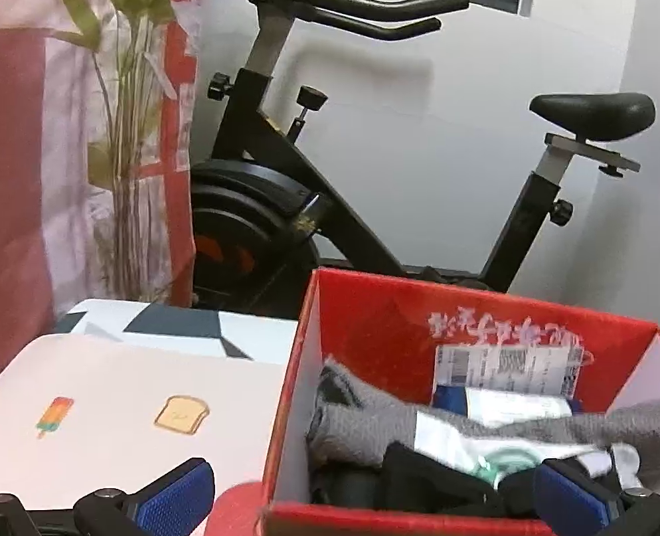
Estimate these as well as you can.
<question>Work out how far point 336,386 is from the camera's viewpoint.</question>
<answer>11.7 inches</answer>
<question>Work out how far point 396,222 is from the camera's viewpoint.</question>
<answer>47.9 inches</answer>
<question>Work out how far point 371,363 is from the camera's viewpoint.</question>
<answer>15.4 inches</answer>
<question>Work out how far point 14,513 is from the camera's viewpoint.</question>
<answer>2.9 inches</answer>
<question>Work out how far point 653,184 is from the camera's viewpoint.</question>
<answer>33.9 inches</answer>
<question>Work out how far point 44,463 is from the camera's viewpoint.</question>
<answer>12.3 inches</answer>
